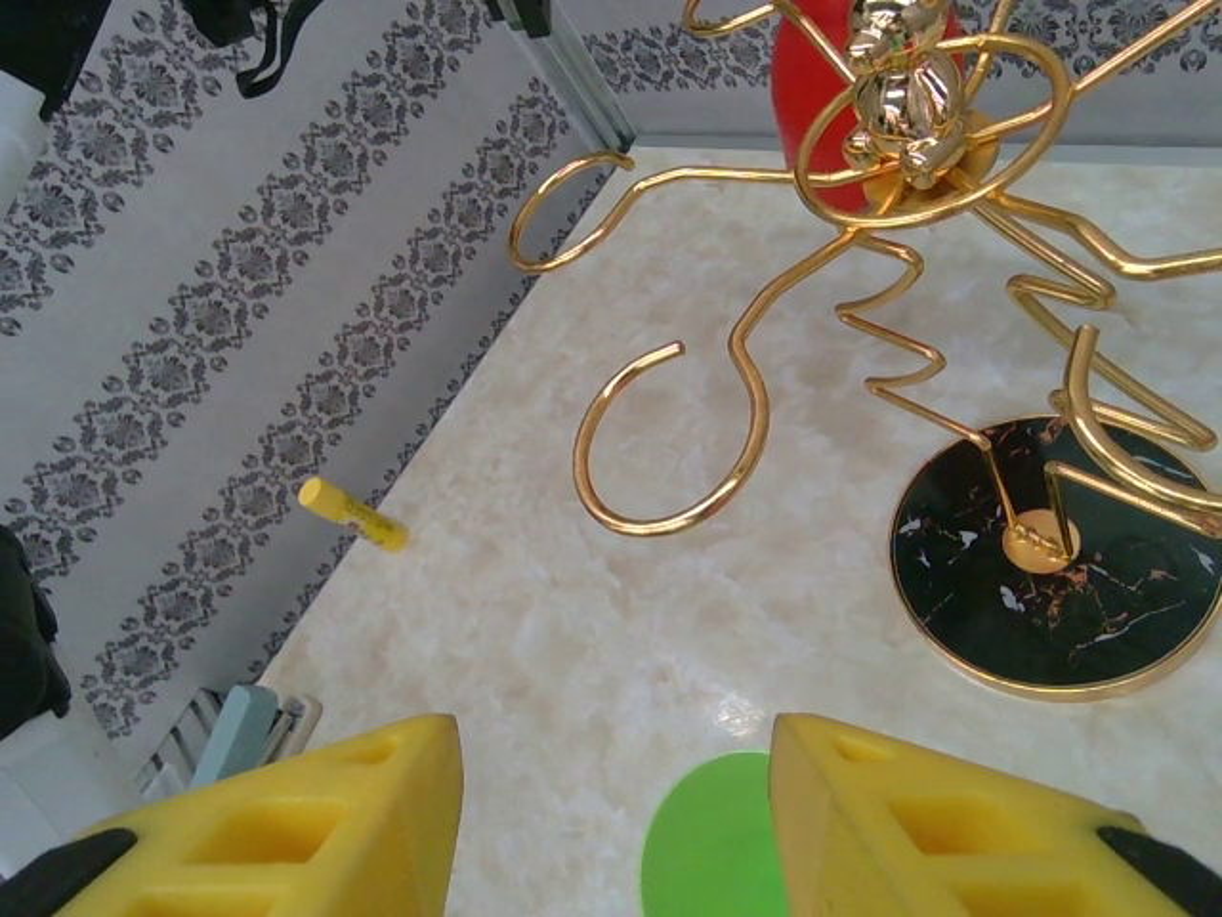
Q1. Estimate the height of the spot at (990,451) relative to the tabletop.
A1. 2.2 centimetres

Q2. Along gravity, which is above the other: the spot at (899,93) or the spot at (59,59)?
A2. the spot at (59,59)

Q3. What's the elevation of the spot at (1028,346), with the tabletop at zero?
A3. 0.0 centimetres

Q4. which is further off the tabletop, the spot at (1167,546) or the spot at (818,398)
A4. the spot at (1167,546)

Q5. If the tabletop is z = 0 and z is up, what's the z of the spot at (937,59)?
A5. 31.2 centimetres

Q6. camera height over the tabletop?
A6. 43.2 centimetres

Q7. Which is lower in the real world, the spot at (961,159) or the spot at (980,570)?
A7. the spot at (980,570)

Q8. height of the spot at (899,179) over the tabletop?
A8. 28.9 centimetres

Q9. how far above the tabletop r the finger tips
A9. 34.8 centimetres

